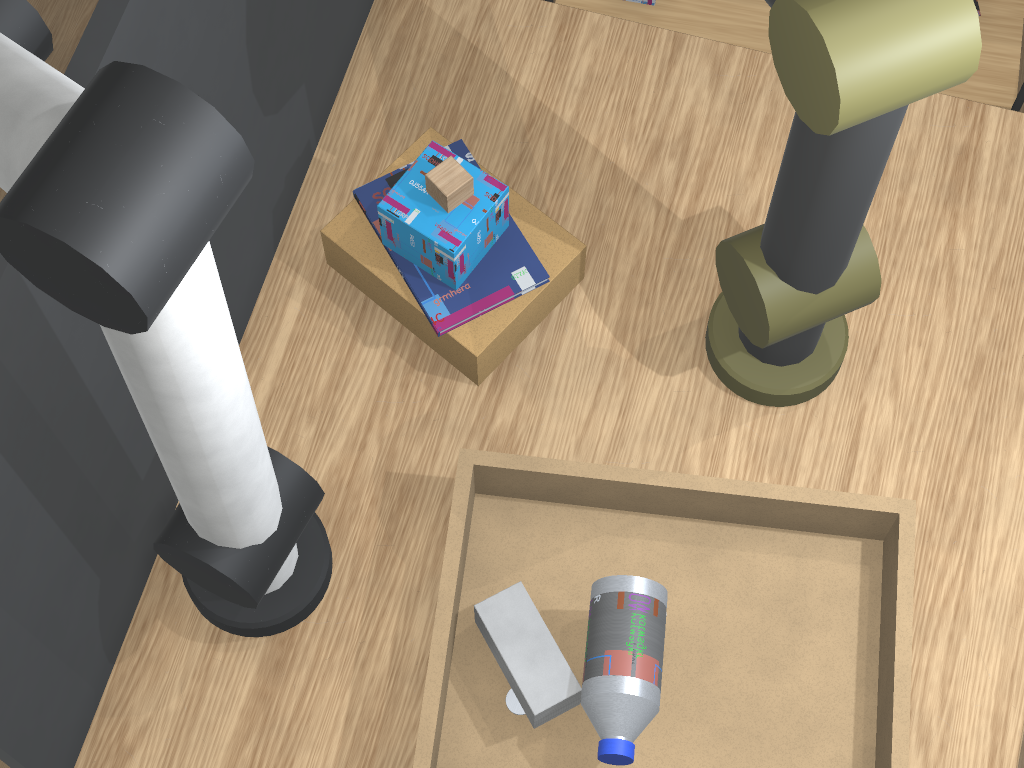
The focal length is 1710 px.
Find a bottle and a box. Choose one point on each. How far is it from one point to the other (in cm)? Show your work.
Bottle: pixel (623, 662), depth ≈ 141.1 cm
Box: pixel (438, 229), depth ≈ 151.7 cm
Gap in the image plane ≈ 39.8 cm
Depth gap = 151.7 - 141.1 = 10.6 cm
Total distance = √(gap in the image plane² + depth gap²) = √(39.8² + 10.6²) = 41.2 cm
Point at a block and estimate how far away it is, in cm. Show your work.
Pixel: (527, 654)
Opposite edges: (495, 594), (560, 714)
Apparent size = √((560 - 495)² + (714 - 594)²) = 136 px
True size ≈ 11.5 cm
Distance = focal length × true size / apparent size = 1710 × 11.5 / 136 = 144.6 cm
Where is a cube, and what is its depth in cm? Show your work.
Pixel: (449, 184)
Opposite edges: (433, 168), (464, 199)
Apparent size = √((464 - 433)² + (199 - 168)²) = 44 px
True size ≈ 3.8 cm
Distance = focal length × true size / apparent size = 1710 × 3.8 / 44 = 147.7 cm
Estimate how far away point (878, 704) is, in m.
1.48
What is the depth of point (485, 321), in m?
1.57
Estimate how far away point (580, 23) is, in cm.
178.6
